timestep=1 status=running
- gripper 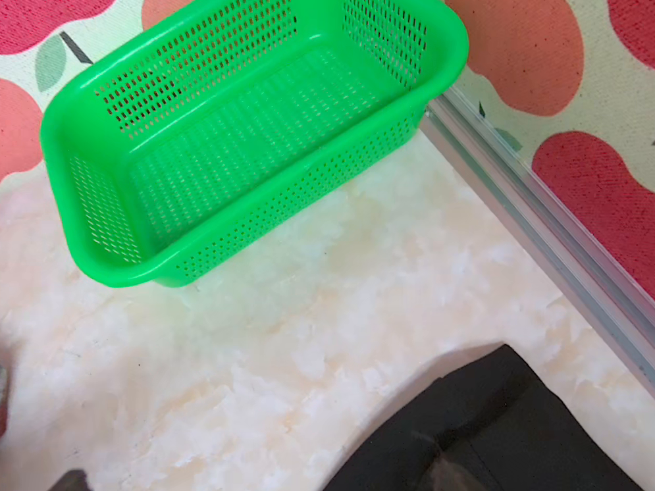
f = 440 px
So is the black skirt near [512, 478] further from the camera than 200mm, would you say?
yes
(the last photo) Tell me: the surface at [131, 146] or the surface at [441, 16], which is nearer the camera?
That would be the surface at [441, 16].
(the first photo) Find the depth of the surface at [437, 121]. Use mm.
Depth: 486mm.
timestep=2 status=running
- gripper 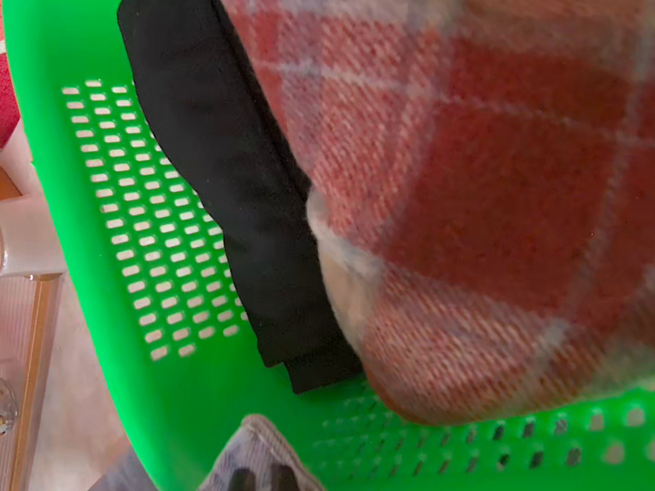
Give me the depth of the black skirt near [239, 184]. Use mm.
Estimated at 167mm.
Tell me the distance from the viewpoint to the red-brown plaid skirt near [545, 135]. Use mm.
The camera is 92mm from the red-brown plaid skirt near [545, 135].
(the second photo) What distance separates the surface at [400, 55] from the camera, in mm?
91mm from the camera.
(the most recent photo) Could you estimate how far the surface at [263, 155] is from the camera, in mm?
Around 164mm.
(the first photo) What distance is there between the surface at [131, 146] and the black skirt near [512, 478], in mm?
Around 478mm.
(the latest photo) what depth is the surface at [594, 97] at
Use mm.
I'd estimate 90mm.
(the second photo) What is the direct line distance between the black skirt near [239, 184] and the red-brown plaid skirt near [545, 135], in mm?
It's about 106mm.
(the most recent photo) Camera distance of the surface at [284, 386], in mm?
It's 191mm away.
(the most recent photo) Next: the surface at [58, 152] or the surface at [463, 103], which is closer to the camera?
Going with the surface at [463, 103].
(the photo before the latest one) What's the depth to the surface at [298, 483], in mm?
Roughly 336mm from the viewpoint.
